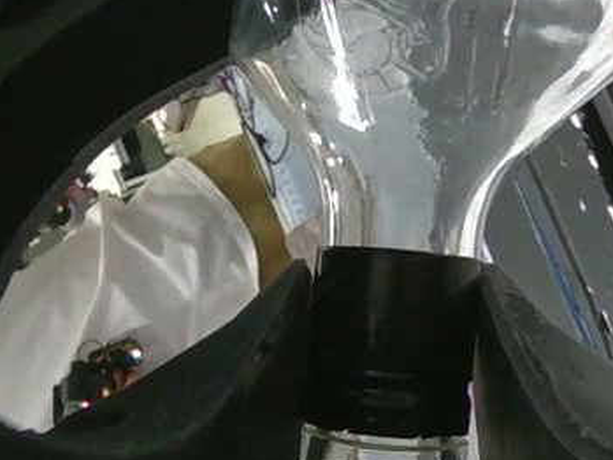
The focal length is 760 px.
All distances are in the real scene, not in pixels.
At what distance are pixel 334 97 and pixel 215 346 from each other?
4.3 cm

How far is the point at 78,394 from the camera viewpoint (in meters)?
1.051

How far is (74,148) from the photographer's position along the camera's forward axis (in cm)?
16.2

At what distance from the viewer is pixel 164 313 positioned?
1035mm

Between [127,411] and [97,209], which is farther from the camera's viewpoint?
[97,209]

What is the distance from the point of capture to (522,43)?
11.4 cm

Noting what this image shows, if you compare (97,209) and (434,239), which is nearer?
(434,239)

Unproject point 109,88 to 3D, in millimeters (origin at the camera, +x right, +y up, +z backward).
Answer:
(-40, 29, -159)

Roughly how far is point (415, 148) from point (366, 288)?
0.077 ft

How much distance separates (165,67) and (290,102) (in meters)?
0.044

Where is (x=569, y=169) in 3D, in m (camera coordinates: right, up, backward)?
(0.120, 0.028, -0.334)

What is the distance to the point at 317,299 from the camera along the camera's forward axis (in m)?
0.129

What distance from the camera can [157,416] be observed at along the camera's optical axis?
7.8 cm

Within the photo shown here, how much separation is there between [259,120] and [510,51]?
0.673m

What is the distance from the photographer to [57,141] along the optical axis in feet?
0.529

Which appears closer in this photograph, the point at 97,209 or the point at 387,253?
the point at 387,253

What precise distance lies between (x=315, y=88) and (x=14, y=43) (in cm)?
4.7

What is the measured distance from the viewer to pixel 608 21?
0.379ft

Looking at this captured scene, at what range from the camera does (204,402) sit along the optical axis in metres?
0.082

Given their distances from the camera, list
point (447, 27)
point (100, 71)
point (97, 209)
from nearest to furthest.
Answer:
point (447, 27) → point (100, 71) → point (97, 209)

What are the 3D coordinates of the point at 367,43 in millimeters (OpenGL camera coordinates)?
(10, 29, -116)

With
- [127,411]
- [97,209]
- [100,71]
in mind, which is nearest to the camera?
[127,411]
